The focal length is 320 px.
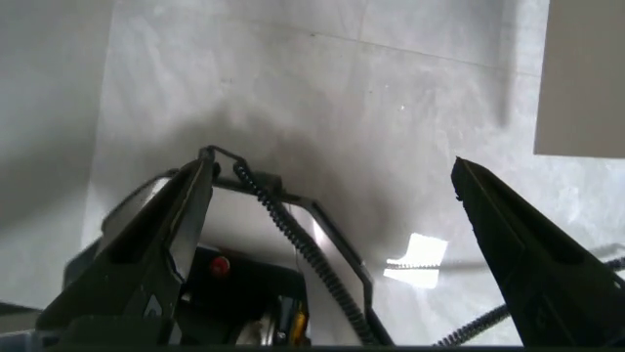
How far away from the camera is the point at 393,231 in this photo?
2.218 ft

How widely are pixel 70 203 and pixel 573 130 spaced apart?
966 millimetres

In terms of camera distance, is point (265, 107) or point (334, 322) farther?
point (265, 107)

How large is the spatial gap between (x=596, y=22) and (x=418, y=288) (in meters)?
0.53

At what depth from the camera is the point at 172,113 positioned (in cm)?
72.4

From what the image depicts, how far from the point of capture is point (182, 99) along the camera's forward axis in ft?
2.35

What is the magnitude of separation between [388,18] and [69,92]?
0.67m

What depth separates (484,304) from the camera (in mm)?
657

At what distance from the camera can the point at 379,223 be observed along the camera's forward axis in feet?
2.22

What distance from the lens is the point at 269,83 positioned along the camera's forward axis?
68.3 centimetres

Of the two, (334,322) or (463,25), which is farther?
(463,25)

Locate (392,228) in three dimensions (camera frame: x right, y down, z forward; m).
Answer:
(0.170, 0.113, 0.675)

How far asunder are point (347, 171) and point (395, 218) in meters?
0.14

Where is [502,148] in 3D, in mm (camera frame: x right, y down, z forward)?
(376, -52, 628)

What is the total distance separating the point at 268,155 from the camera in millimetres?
695

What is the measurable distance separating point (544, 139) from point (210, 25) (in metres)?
0.68

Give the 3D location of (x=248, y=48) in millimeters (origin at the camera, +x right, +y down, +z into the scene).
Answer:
(-136, -272, 690)

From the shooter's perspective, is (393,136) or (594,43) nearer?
(594,43)

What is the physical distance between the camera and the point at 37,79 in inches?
22.98

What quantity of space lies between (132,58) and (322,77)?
44.9 cm

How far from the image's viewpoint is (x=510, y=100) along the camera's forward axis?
0.62 metres
